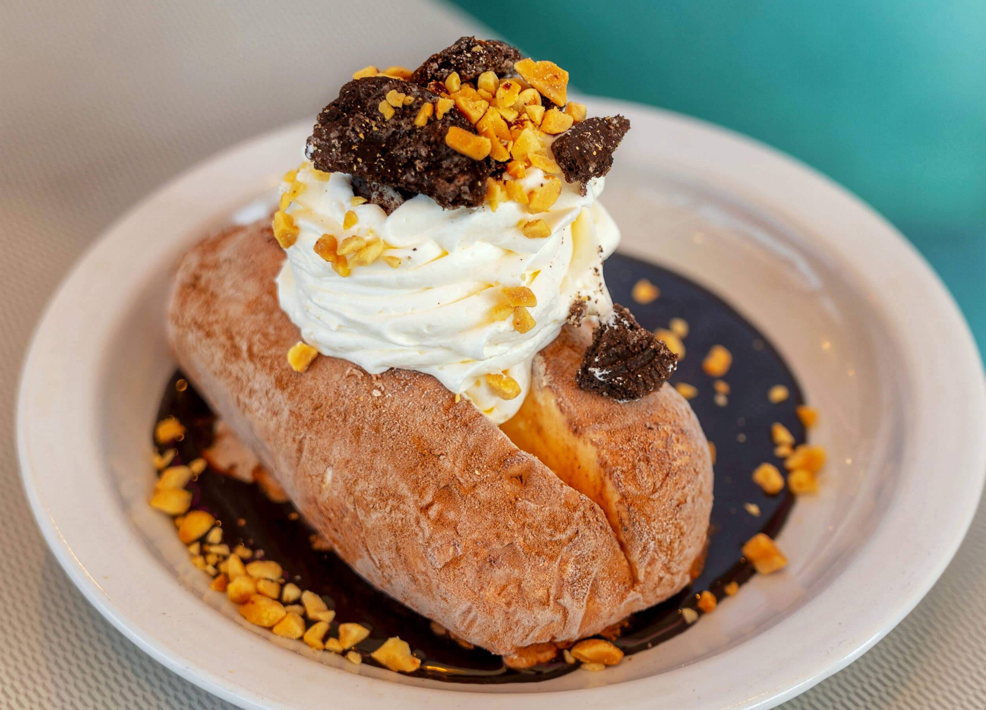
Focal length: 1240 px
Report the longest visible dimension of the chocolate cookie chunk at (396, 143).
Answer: Approx. 0.037 m
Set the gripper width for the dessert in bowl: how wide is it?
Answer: Approx. 0.130 m
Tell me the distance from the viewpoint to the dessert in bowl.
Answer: Approx. 0.273 m
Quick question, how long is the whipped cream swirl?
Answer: Approx. 0.071 m
